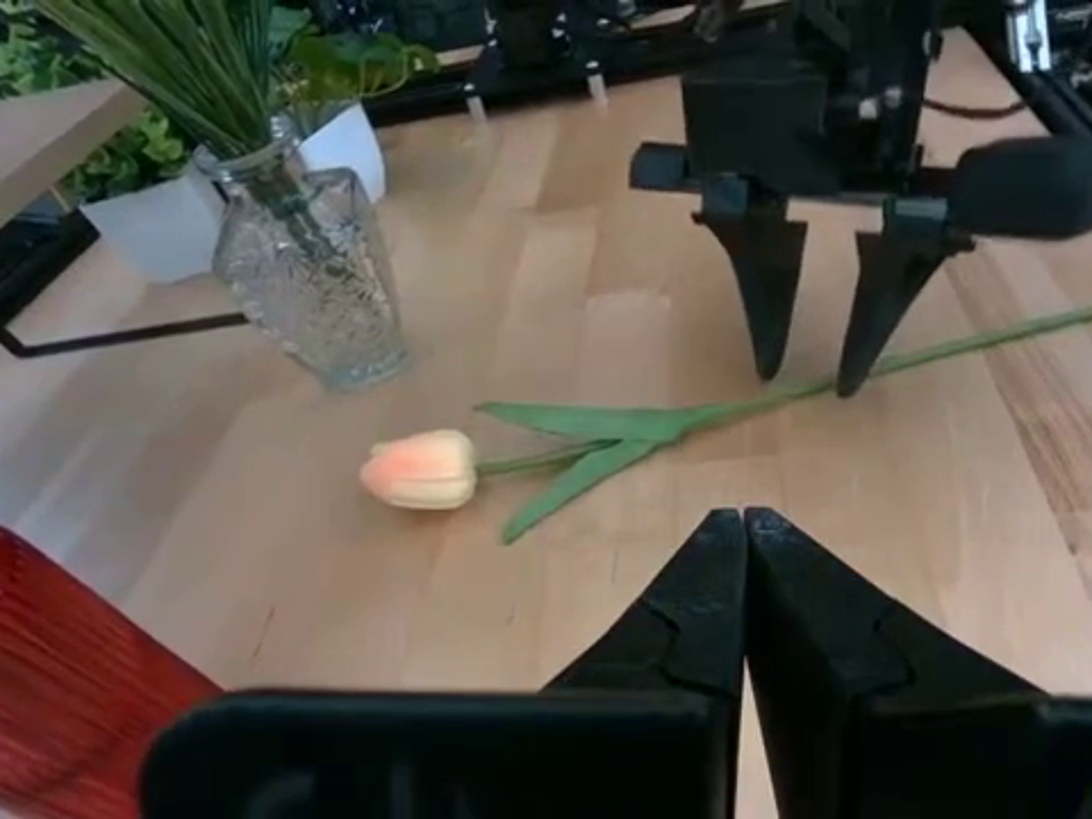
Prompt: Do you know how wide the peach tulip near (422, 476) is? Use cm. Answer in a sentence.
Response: A gripper closing on the peach tulip near (422, 476) needs an opening of about 3.0 cm.

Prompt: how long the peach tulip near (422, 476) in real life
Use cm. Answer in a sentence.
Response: The length of the peach tulip near (422, 476) is about 4.6 cm.

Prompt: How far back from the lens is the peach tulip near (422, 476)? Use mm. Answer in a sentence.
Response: The z-distance from the camera to the peach tulip near (422, 476) is 303 mm.

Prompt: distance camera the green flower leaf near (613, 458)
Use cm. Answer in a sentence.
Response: The estimated depth of the green flower leaf near (613, 458) from the camera is 32.2 cm.

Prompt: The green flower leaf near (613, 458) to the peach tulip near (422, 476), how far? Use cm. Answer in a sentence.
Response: The straight-line distance between the green flower leaf near (613, 458) and the peach tulip near (422, 476) is 8.0 cm.

